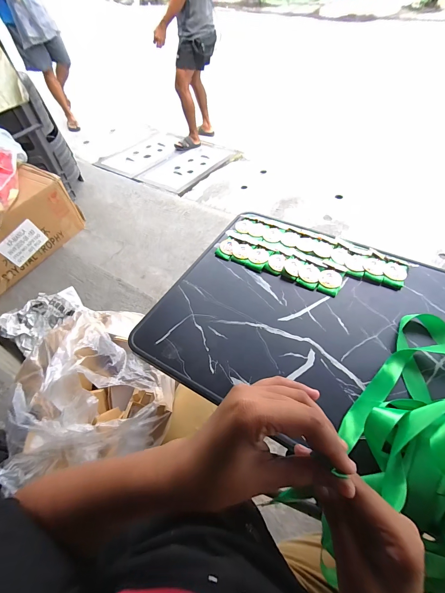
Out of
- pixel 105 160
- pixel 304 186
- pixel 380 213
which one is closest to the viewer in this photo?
pixel 380 213

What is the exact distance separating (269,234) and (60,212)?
1.01 m

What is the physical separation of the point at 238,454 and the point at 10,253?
1219 mm

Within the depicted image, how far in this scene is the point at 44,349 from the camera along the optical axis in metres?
0.55

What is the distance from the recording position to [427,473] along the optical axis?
27.7 centimetres

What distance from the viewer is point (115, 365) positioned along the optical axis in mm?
535

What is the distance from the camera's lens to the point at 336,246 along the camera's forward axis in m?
0.52

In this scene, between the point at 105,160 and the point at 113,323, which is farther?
the point at 105,160

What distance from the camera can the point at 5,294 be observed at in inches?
42.99

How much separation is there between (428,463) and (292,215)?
171.1 cm

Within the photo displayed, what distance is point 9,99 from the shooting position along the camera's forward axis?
118.3 cm

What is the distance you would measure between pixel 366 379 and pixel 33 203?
4.043ft

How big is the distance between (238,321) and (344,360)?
6.43 inches

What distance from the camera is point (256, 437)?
6.86 inches

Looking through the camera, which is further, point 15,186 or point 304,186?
point 304,186

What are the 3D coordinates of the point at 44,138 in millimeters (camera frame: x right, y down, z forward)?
(-1001, -889, 1553)

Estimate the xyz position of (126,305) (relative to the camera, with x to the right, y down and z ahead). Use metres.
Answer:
(-0.362, 0.034, 1.040)

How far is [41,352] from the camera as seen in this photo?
0.54 m

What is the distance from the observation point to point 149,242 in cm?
162.4

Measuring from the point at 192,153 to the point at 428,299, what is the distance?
94.60 inches

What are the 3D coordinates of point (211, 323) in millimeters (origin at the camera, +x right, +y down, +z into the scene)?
(-17, 43, 437)

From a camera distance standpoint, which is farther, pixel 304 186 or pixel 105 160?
pixel 105 160

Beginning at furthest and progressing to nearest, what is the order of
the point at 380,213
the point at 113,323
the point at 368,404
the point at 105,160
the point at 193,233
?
the point at 105,160, the point at 380,213, the point at 193,233, the point at 113,323, the point at 368,404
